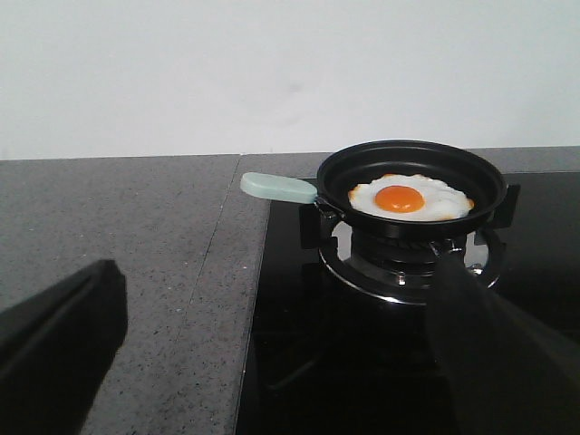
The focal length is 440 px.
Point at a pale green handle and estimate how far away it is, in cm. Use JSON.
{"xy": [265, 186], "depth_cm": 33.8}
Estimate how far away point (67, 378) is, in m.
0.077
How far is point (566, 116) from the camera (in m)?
0.666
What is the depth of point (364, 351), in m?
0.341
